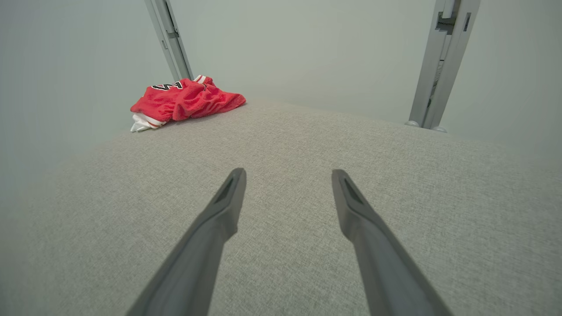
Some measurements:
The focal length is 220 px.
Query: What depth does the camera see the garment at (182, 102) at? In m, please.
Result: approximately 0.40 m
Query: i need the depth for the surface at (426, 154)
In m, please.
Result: approximately 0.27 m
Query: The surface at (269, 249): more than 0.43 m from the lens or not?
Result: no
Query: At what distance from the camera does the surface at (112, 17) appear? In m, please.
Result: approximately 0.76 m
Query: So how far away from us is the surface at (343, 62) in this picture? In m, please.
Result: approximately 0.63 m
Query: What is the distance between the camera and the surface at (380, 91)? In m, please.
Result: approximately 0.61 m
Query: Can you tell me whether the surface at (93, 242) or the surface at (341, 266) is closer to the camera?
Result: the surface at (341, 266)
